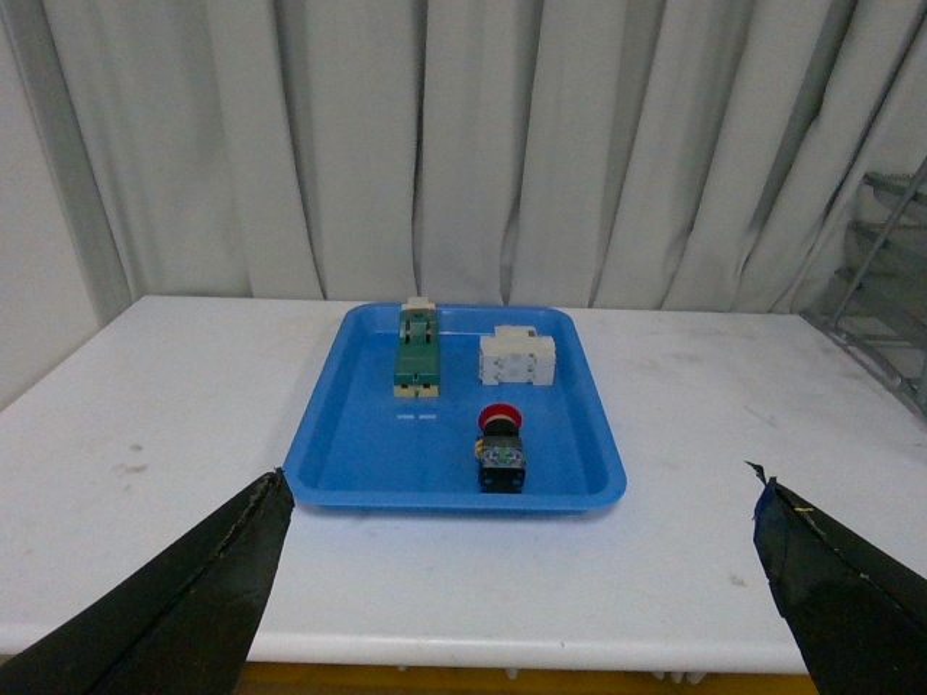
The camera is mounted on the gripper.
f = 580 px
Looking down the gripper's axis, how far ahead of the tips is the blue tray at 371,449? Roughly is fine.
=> about 32 centimeters
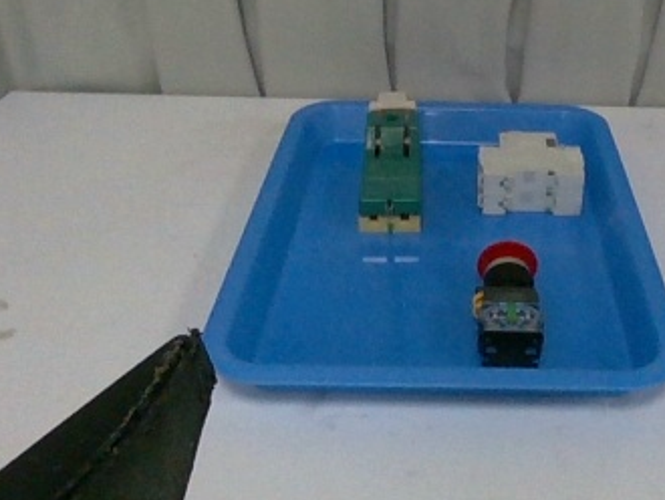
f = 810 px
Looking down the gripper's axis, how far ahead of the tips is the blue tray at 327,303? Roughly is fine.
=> about 32 centimeters
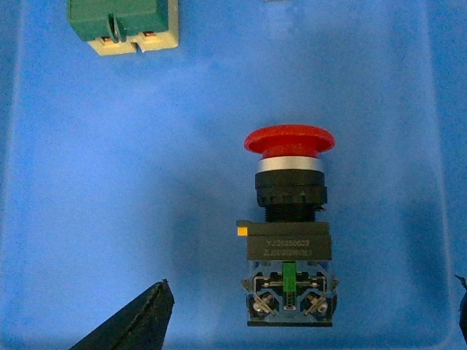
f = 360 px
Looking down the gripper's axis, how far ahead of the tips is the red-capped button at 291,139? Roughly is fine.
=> about 5 centimeters
